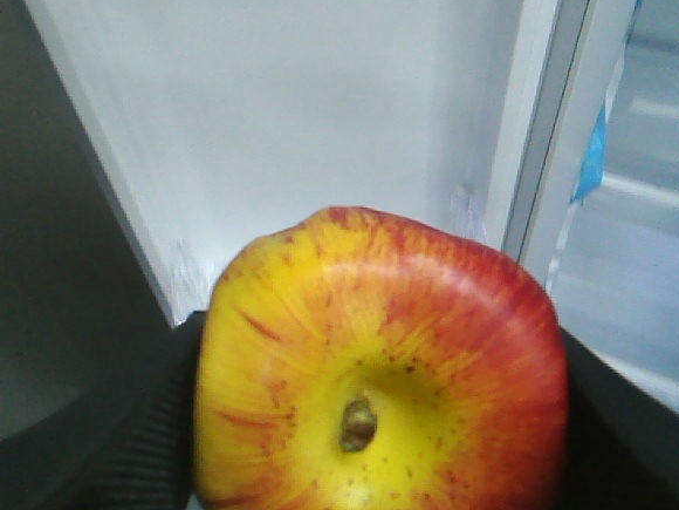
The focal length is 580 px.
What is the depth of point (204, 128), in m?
0.45
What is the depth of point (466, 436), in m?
0.09
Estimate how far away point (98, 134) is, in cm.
39.8
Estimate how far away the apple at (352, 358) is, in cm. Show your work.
Real size ~ 5.9 cm
Opposite edges: (200, 358), (564, 358)
Size in the image = 564 - 200 = 364 px
Depth = focal length * real size / size in the image = 580 * 5.9 / 364 = 9.4 cm
